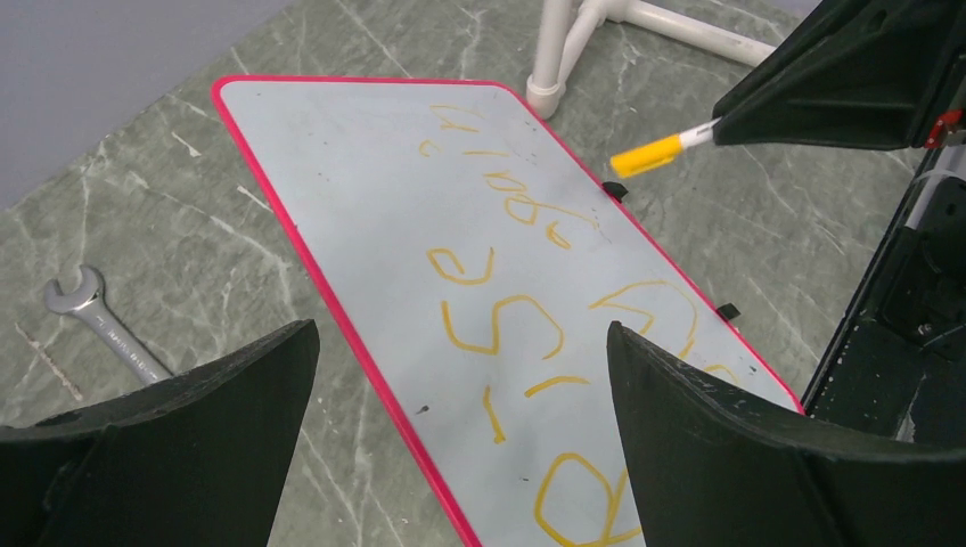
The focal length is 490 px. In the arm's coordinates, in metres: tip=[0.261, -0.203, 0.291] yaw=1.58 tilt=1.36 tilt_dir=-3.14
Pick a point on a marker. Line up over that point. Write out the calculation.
Marker: pixel (655, 154)
Spot straight below the gripper: (470, 413)
Gap right in the image ~ 0.101 m
Gap up in the image ~ 0.132 m
Image right, in the arm's axes = (cos(yaw), sin(yaw)) = (cos(1.58), sin(1.58)) = (-0.009, 1.000)
Image up, in the arm's axes = (-sin(yaw), cos(yaw)) = (-1.000, -0.009)
Move = gap right * image right + gap up * image up = 0.101 * (-0.009, 1.000) + 0.132 * (-1.000, -0.009) = (-0.133, 0.100) m
New position = tip + move = (0.261, -0.203) + (-0.133, 0.100) = (0.128, -0.103) m
Length of the move = sqrt((-0.133)**2 + 0.100**2) = 0.166 m
Already lined up (within 0.02 m)? 0.166 >= 0.02, so no
